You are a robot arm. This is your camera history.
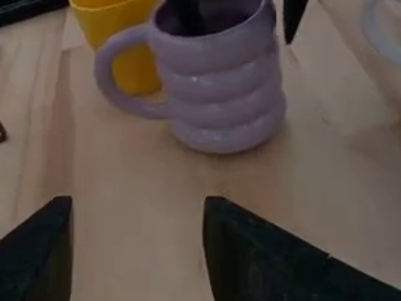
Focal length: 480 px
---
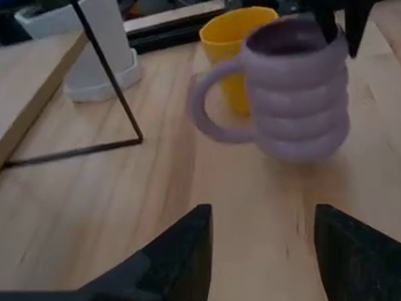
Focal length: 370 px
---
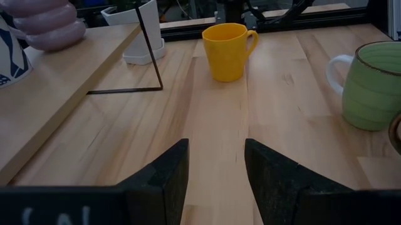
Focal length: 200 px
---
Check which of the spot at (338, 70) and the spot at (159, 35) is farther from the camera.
spot at (159, 35)
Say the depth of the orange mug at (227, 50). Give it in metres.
0.380
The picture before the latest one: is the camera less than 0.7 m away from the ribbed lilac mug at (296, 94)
Yes
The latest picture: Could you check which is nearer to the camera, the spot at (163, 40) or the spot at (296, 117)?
spot at (296, 117)
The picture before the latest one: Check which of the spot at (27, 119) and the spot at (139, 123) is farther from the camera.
spot at (139, 123)
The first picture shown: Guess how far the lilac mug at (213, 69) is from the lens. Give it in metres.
0.310
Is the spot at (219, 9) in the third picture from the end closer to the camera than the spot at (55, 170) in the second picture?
Yes
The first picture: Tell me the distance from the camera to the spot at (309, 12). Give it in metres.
0.490
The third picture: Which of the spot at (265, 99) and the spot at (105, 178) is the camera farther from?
spot at (265, 99)
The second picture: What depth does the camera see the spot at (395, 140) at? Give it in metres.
0.343
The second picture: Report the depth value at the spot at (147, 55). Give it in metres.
0.665
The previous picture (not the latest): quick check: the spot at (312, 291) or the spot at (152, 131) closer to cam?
spot at (312, 291)
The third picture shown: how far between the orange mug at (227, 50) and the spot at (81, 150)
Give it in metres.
0.319
